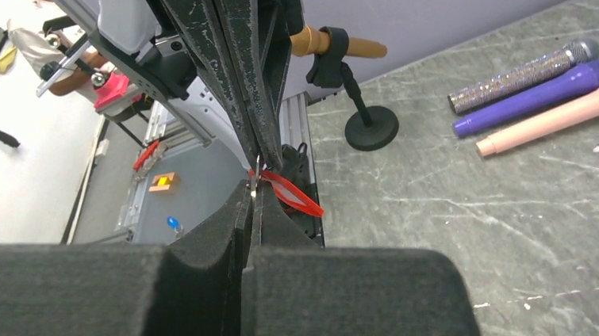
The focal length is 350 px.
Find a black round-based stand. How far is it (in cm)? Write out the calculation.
Position in the image: (368, 138)
Edge pixels: (347, 141), (396, 116)
Size in the image = √((396 - 347)² + (141 - 116)²) = 55 px
Physical size ≈ 10.9 cm
Depth = focal length × physical size / size in the image = 350 × 10.9 / 55 = 69.4 cm
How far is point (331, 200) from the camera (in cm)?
66.9
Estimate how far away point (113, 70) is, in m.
1.42
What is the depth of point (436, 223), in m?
0.55
